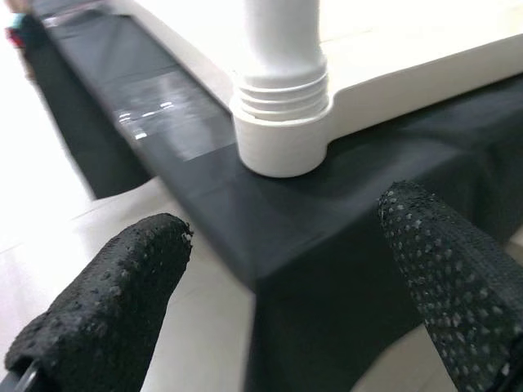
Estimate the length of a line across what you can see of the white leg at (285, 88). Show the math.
Actual span: about 4.4 cm
Edge pixels: (234, 88), (326, 88)
Span in the image = 326 - 234 = 92 px
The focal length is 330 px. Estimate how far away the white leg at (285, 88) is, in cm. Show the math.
Depth = focal length * actual span / span in the image = 330 * 4.4 / 92 = 15.8 cm
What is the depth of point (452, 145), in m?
0.197
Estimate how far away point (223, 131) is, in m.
0.223
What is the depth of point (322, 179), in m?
0.180
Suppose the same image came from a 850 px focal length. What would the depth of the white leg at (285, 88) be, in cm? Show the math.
Depth = focal length * actual span / span in the image = 850 * 4.4 / 92 = 40.7 cm
